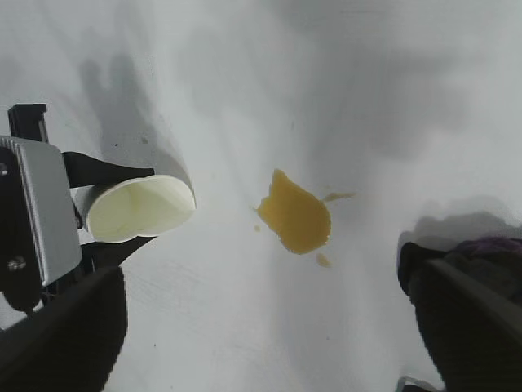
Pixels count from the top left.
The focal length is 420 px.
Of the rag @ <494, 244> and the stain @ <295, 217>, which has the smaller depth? That would be the rag.
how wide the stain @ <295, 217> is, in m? Best guess: 0.052 metres.
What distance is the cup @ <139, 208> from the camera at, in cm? Roughly 28.9 centimetres.
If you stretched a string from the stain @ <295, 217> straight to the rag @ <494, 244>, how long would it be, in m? Looks like 0.122 metres.
